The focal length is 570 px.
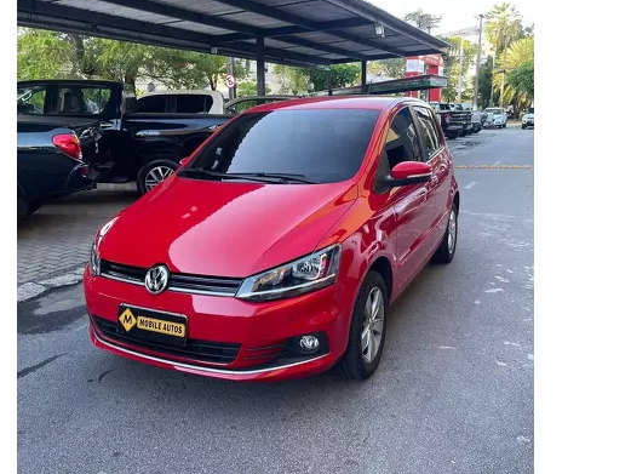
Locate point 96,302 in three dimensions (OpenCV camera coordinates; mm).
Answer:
(-1237, 370, 3122)

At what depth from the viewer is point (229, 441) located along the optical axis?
2.79 m

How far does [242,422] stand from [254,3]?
11.4 m

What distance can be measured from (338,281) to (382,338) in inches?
30.3

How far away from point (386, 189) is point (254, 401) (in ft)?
5.23

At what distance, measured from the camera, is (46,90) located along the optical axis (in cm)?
812

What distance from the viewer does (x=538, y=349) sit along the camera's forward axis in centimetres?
99

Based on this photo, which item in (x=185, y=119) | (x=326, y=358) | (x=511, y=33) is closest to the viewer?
(x=326, y=358)

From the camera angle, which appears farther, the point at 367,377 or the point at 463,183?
the point at 463,183

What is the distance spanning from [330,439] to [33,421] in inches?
62.6

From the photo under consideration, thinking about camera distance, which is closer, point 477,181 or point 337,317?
point 337,317

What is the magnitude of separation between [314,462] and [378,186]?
1794mm

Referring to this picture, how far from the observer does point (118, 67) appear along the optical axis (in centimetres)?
2134

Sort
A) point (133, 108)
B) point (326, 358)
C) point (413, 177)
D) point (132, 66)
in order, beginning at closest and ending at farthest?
point (326, 358) < point (413, 177) < point (133, 108) < point (132, 66)

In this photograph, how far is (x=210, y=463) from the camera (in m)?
2.62

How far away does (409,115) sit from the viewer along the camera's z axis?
4.78m

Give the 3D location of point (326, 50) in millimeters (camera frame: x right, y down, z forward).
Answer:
(384, -6652, 20173)

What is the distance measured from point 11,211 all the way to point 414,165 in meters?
3.15

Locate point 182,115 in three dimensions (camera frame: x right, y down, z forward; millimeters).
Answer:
(-2223, -2024, 9296)

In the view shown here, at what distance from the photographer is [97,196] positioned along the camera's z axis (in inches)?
407

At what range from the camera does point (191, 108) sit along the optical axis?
11167mm

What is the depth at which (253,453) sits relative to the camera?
2703mm

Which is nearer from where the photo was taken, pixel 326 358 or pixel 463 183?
pixel 326 358
